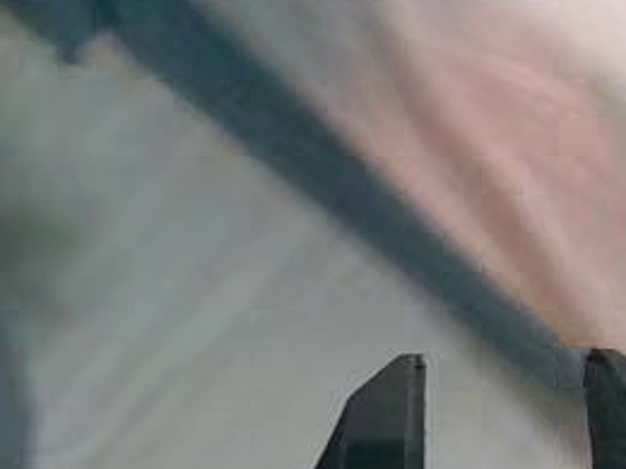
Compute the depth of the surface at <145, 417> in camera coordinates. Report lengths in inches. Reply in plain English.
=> The camera sees the surface at <145, 417> at a depth of 26.7 inches.
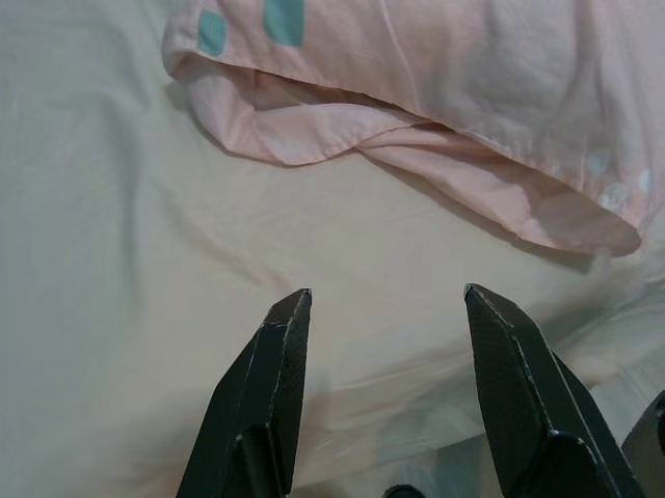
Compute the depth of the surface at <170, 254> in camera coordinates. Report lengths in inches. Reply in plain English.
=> The camera sees the surface at <170, 254> at a depth of 12.8 inches.
